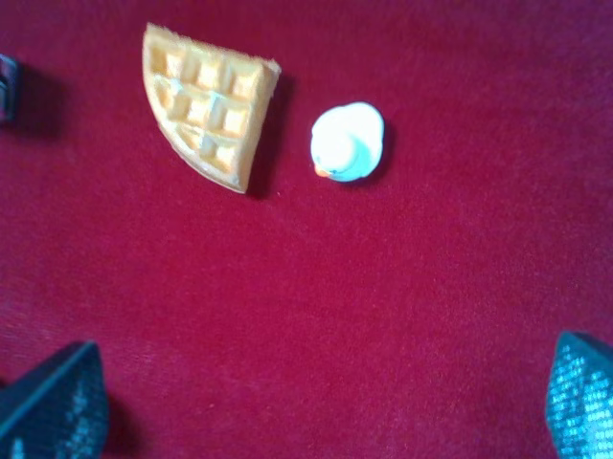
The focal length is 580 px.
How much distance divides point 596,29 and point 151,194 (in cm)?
30.8

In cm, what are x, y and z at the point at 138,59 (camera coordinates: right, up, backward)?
(-11.1, 11.6, -38.8)

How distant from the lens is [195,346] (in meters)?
0.390

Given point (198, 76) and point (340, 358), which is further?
point (340, 358)

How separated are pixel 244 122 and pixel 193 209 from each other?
74 mm

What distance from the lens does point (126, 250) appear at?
1.283 feet

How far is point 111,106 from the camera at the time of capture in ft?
1.277

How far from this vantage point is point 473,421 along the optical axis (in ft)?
1.254

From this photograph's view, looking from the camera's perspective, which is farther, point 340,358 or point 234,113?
point 340,358

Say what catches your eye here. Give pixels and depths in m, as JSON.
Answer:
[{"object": "waffle wedge", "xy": [208, 101], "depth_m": 0.357}]

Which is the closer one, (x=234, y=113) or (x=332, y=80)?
(x=234, y=113)

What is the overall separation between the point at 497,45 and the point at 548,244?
0.437ft

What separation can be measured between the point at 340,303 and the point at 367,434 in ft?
0.291

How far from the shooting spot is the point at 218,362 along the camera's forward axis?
39.0 cm

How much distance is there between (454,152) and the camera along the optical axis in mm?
380

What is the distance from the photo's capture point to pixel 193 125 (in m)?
0.353

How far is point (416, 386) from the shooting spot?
15.11 inches

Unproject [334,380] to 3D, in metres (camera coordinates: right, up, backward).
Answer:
(0.020, -0.098, -0.386)
